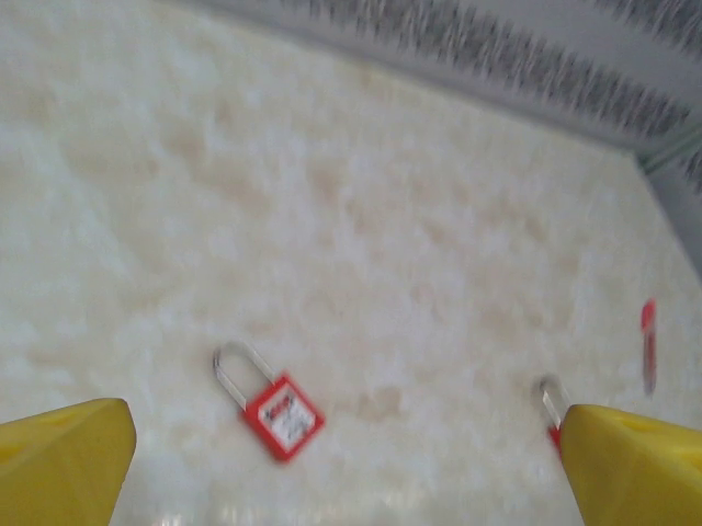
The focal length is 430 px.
Prompt: How far into the scene is the red pen at [649, 309], counting from the camera?
Response: 55.5 centimeters.

Prompt: To grasp the white label at [286, 415], what opening width is needed?
Response: 3.3 centimeters.

Prompt: From the camera, how far is the white label at [286, 415]?
Response: 28.1 centimeters.

Prompt: Between the red pen at [649, 309] and the white label at [286, 415], what's the distance?
Response: 51.6 centimeters.

